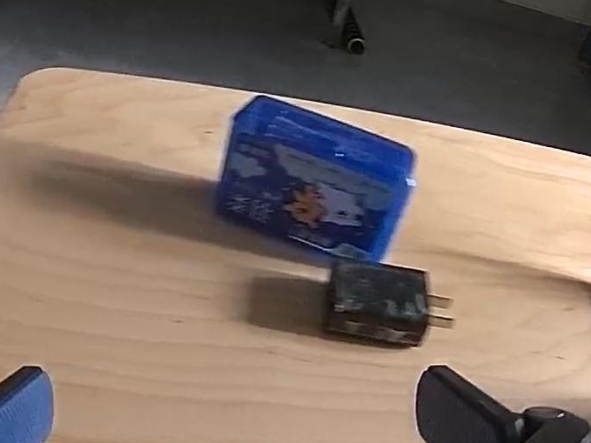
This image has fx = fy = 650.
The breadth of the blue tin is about 0.087 m.
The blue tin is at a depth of 0.296 m.
